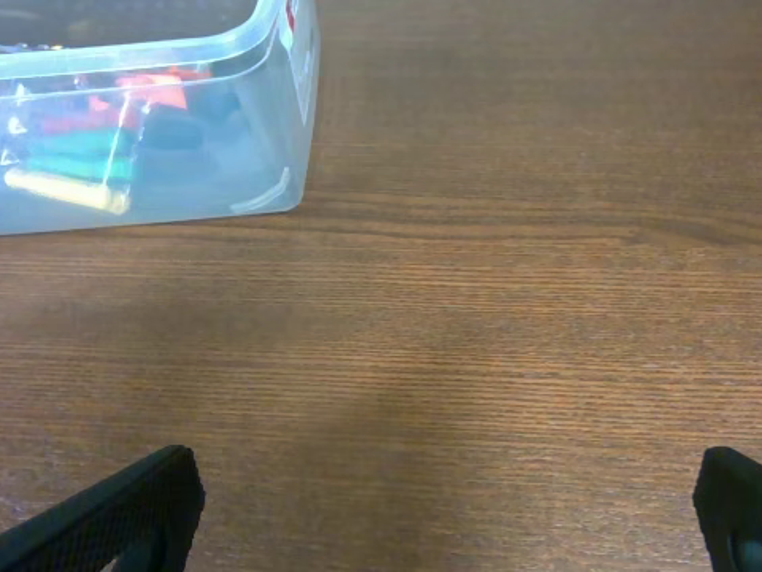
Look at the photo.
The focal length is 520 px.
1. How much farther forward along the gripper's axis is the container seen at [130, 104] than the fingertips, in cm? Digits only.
14.1
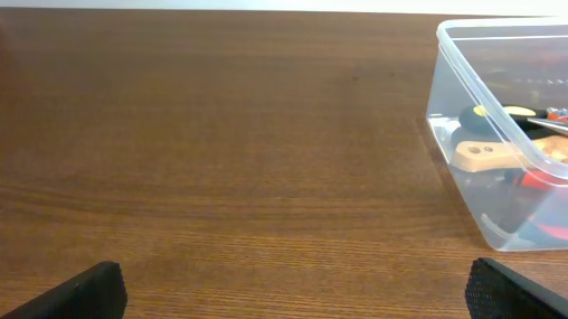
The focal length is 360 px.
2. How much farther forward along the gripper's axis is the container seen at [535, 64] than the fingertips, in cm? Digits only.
28.4
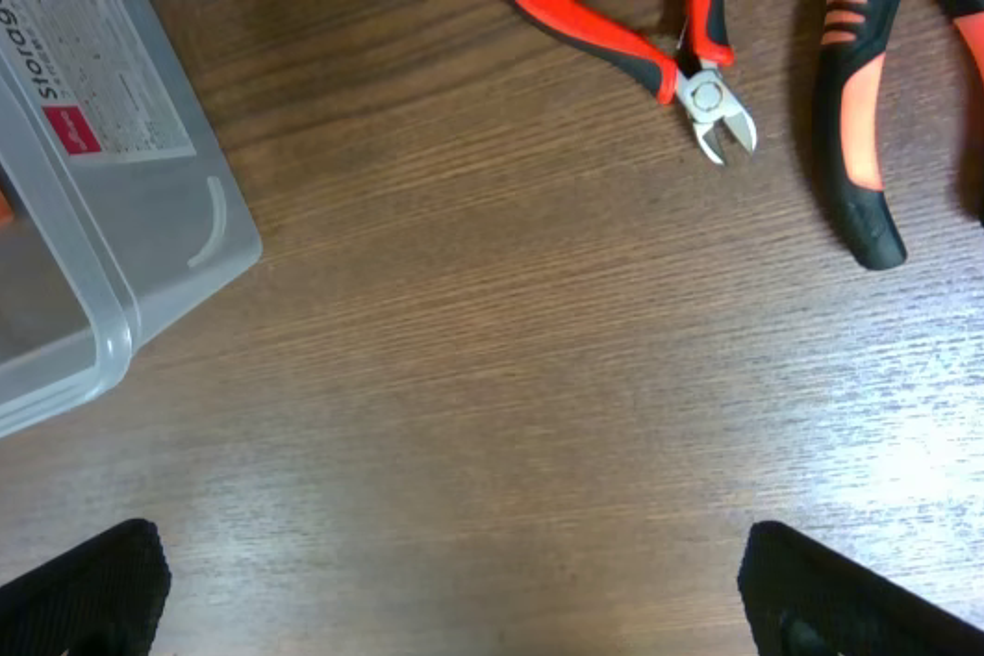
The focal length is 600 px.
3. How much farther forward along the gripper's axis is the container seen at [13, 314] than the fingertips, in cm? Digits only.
17.8
